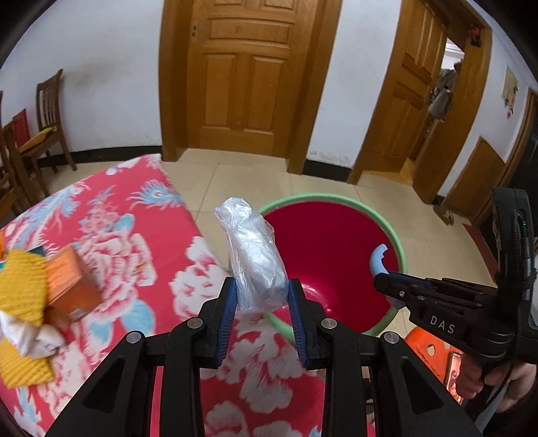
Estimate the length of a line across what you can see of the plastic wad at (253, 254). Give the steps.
Real size ~ 3.0 cm
Opposite edges: (230, 259), (277, 250)
Size in the image = sqrt((277 - 230)**2 + (259 - 250)**2) = 48 px
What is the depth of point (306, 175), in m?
1.41
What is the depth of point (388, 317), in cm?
19.8
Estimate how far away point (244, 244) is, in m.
0.12
